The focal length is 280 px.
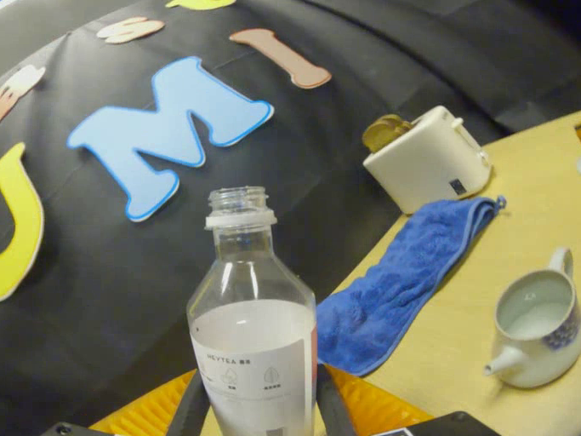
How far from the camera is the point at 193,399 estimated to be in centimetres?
8.9

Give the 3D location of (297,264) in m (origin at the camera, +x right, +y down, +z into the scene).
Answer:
(0.015, 0.109, 0.558)

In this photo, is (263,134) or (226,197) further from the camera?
(263,134)

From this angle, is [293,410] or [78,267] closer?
[293,410]

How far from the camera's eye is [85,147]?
474mm

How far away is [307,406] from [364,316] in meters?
0.261

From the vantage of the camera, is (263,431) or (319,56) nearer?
(263,431)

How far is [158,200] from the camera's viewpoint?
1.642 ft

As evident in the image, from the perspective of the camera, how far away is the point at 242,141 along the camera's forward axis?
0.584 metres

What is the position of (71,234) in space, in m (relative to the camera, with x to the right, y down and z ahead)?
(-0.448, 0.024, 0.427)

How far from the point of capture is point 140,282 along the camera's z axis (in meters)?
0.454

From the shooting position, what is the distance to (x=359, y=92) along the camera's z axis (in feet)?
2.433

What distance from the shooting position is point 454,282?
301 mm

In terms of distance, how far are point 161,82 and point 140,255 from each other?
501mm

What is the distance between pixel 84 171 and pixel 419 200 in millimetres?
731

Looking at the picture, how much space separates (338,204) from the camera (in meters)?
0.619

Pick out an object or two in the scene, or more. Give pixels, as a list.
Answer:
- teapot [534,327]
- water bottle [255,338]

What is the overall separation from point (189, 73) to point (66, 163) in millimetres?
401
